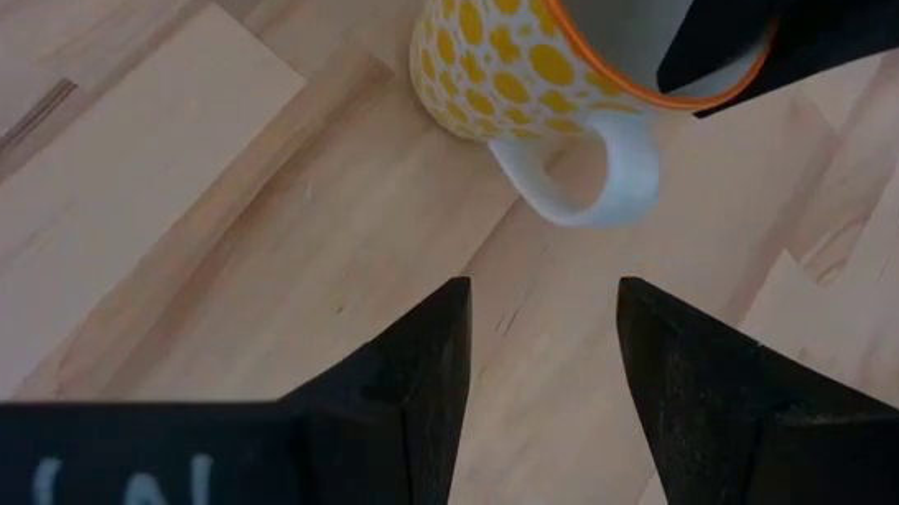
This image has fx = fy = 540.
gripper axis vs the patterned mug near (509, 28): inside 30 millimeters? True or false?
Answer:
false
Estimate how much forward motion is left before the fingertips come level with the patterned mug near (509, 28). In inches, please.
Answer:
1.7 inches
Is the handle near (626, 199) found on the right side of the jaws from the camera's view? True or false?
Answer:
true
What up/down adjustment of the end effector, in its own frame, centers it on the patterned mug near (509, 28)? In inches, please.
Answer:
up: 2.1 inches
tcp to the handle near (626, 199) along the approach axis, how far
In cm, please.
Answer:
3.8 centimeters
